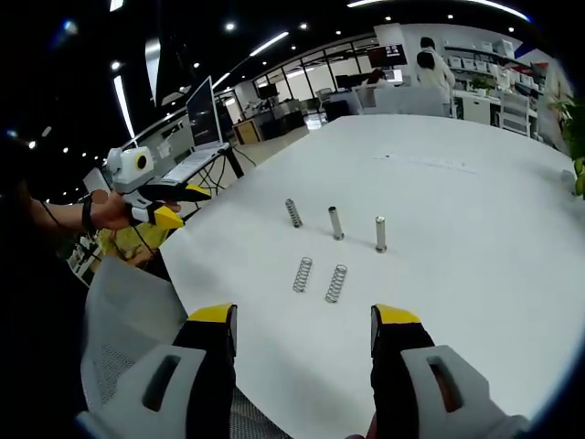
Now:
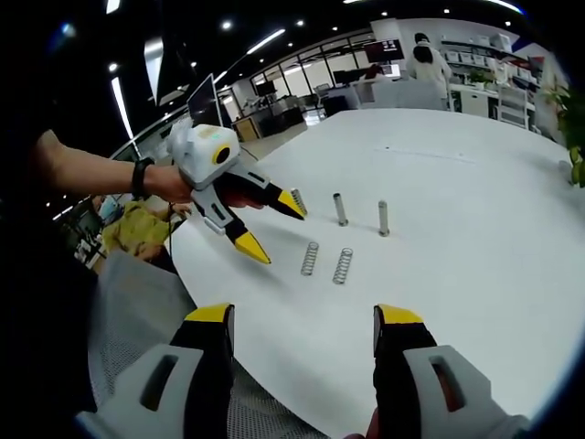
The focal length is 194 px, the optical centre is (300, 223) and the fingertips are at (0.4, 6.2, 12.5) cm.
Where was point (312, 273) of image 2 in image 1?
[304, 289]
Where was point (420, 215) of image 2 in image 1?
[419, 230]
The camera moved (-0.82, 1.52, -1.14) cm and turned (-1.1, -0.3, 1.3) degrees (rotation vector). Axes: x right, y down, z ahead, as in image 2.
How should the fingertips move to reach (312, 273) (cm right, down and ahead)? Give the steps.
Match in image 1: (304, 289)
Lens distortion: too large to triangulate
Estimated depth ≈ 27.0 cm
Right of the camera ≈ 1.6 cm
Down from the camera ≈ 7.1 cm
From the fingertips = (right, down, depth) - fingertips = (1.6, 7.1, 27.0) - (0.4, 6.2, 12.5) = (1.2, 0.9, 14.5) cm
If I closed now, would that point be between the fingertips? no
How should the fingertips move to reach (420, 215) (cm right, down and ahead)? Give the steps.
Match in image 1: (419, 230)
Lens distortion: too large to triangulate
Estimated depth ≈ 27.5 cm
Right of the camera ≈ 19.7 cm
Down from the camera ≈ -1.3 cm
From the fingertips = (right, down, depth) - fingertips = (19.7, -1.3, 27.5) - (0.4, 6.2, 12.5) = (19.3, -7.5, 15.0) cm
If I closed now, would that point be between the fingertips? no
